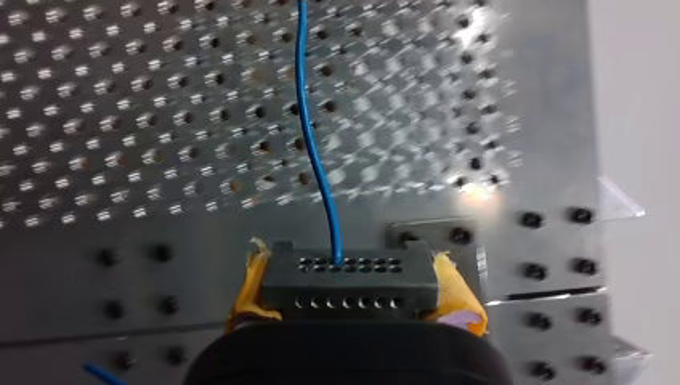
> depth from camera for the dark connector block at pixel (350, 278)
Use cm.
Estimated at 11.2cm.
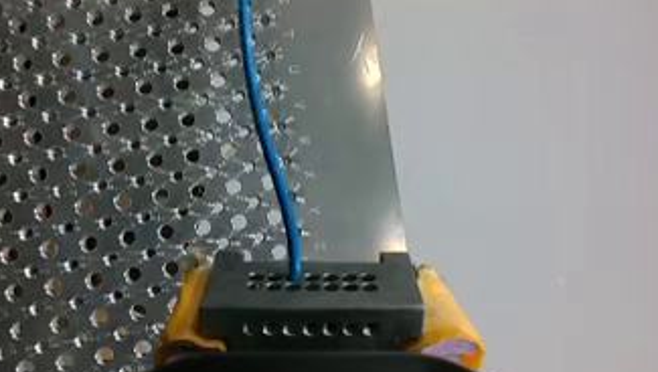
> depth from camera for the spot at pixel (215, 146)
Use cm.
Estimated at 33.1cm.
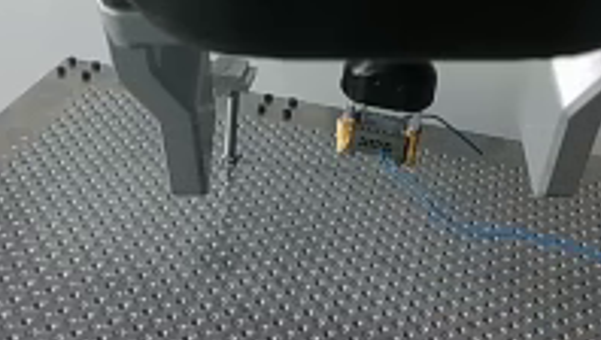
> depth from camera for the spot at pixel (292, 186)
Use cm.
Estimated at 90.0cm.
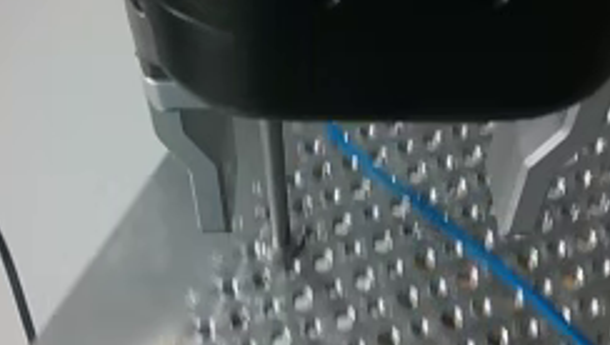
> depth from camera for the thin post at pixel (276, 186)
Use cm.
Estimated at 29.6cm.
